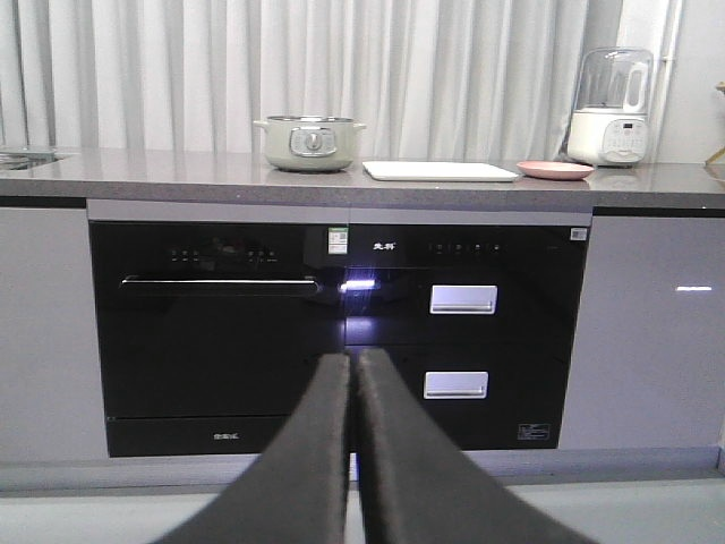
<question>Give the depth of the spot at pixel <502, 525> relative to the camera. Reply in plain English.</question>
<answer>The distance between the lens and the spot at pixel <502, 525> is 60 mm.</answer>
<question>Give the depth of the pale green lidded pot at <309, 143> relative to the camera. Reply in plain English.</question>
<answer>The distance between the lens and the pale green lidded pot at <309, 143> is 1390 mm.</answer>
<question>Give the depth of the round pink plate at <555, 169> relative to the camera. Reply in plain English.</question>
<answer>The distance between the lens and the round pink plate at <555, 169> is 1441 mm.</answer>
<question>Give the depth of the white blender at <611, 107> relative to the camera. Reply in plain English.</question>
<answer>The distance between the lens and the white blender at <611, 107> is 1770 mm.</answer>
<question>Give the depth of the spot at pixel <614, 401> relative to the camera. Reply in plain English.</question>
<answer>The distance between the lens and the spot at pixel <614, 401> is 1488 mm.</answer>
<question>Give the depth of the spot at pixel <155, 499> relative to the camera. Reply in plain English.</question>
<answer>The distance between the lens and the spot at pixel <155, 499> is 1444 mm.</answer>
